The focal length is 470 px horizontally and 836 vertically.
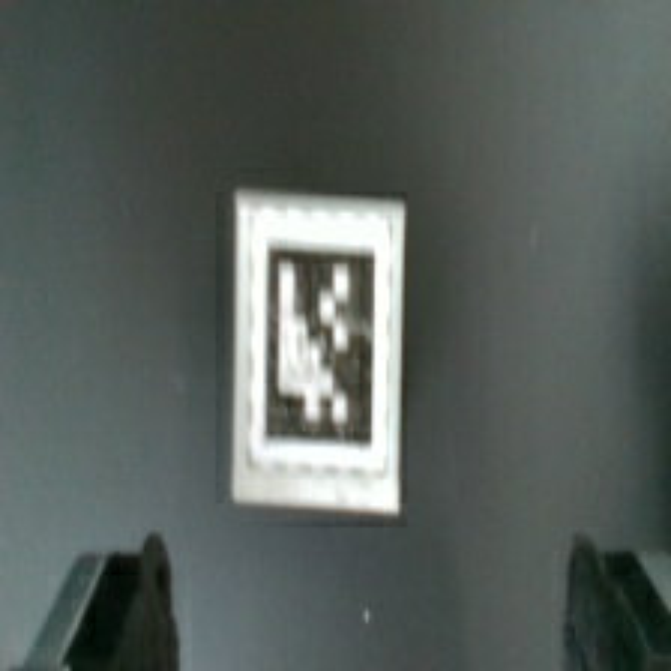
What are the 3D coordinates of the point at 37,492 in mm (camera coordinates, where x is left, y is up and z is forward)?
(74, -22, 115)

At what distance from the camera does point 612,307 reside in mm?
113

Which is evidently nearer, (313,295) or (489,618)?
(313,295)

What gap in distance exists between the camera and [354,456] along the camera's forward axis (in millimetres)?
84

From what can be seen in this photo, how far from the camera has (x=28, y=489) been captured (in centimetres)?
11.5

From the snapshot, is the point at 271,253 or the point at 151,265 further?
the point at 151,265

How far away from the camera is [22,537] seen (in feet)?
0.379

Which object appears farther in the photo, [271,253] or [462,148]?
[462,148]

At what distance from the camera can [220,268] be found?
0.114 metres

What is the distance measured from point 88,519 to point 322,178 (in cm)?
7.3

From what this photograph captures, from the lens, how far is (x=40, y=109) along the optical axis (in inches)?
4.52

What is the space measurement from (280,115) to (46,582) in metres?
0.085

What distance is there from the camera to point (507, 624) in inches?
4.49

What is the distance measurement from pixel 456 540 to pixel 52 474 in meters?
0.098

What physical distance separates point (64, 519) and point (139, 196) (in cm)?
4.8

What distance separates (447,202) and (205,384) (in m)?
0.063

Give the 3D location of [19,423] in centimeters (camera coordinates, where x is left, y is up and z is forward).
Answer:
(7.8, -1.3, 11.5)

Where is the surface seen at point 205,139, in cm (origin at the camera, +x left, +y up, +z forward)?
(3.3, 2.6, 11.4)

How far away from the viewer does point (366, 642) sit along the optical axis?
114 mm

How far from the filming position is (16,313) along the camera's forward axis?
11.5 cm

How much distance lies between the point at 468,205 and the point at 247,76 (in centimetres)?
5.6
